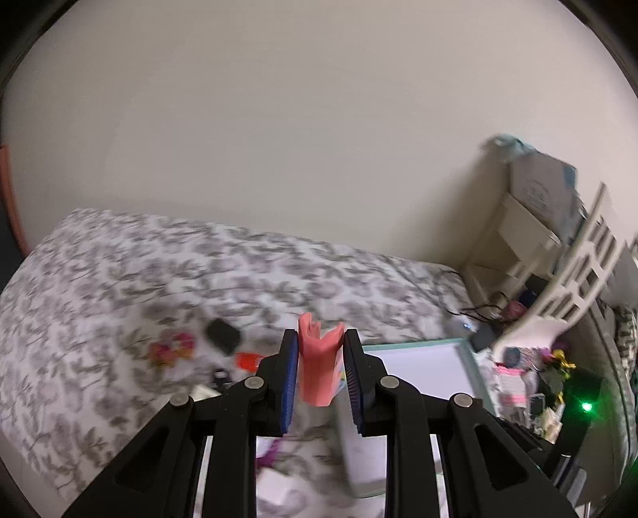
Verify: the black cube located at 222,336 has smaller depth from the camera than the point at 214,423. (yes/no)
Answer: No.
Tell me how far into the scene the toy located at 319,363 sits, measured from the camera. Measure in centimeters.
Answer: 12.1 centimeters.
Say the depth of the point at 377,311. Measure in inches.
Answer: 18.8 inches.
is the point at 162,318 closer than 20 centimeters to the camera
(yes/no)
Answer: No.
